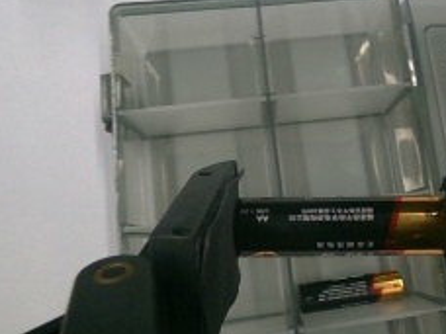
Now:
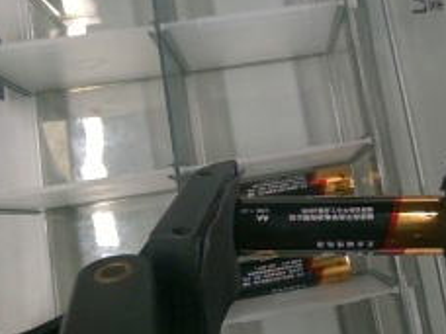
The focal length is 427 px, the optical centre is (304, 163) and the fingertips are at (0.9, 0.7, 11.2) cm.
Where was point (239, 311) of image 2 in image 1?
[314, 323]
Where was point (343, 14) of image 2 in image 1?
[407, 92]
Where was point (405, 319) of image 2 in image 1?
out of view
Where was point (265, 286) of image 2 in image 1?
[336, 301]
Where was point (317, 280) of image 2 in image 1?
[377, 298]
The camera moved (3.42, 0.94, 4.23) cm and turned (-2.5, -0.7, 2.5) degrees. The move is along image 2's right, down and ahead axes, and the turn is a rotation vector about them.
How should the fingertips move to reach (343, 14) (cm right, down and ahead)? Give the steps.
Same point in image 1: (407, 92)
Lens distortion: small
With the camera's turn undone = (407, 92) rotated by (2.5, 0.7, -2.5) degrees = (410, 68)
Shift in x = 410 − 343 = 67 px
Pixels from centre = 410 − 304 = 106 px
Depth = (focal length × move right − pixels from centre × move ahead) ÷ shift = (427 × 3.42 − 106 × 4.23) ÷ 67 = (1460.34 − 448.38) ÷ 67 = 1011.96 ÷ 67 = 15.1 cm
Right of the camera = (x − centre x) × depth ÷ focal length = (343 − 304) × 15.1 ÷ 427 = 1.4 cm
Down from the camera = (y − centre y) × depth ÷ focal length = (14 − 163) × 15.1 ÷ 427 = -5.3 cm
Offset = (right, down, depth) − fingertips = (1.4, -5.3, 15.1) − (0.9, 0.7, 11.2) = (0.5, -6.0, 3.9) cm
Between the fingers? no
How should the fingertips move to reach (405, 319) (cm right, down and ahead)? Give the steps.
Same point in image 1: out of view, so can't triangulate
Depth ≈ 13.2 cm
Right of the camera = (x − centre x) × depth ÷ focal length = (405 − 304) × 13.2 ÷ 427 = 3.1 cm
Down from the camera = (y − centre y) × depth ÷ focal length = (319 − 163) × 13.2 ÷ 427 = 4.8 cm
Offset = (right, down, depth) − fingertips = (3.1, 4.8, 13.2) − (0.9, 0.7, 11.2) = (2.2, 4.1, 2.0) cm
Between the fingers? no
